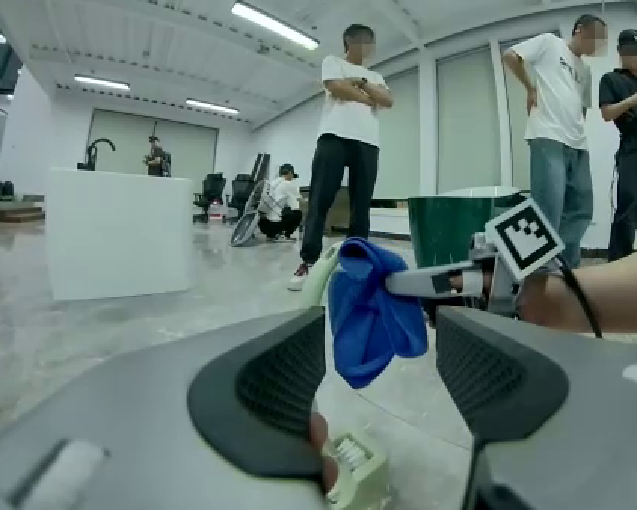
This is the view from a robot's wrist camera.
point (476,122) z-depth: 1.89 metres
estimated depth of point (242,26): 2.13 metres
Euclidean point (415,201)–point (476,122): 1.88 metres
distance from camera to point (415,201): 1.16 metres
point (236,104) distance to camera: 4.46 metres
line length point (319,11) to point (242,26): 1.11 metres
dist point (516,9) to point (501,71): 0.77 metres
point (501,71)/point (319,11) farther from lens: point (319,11)
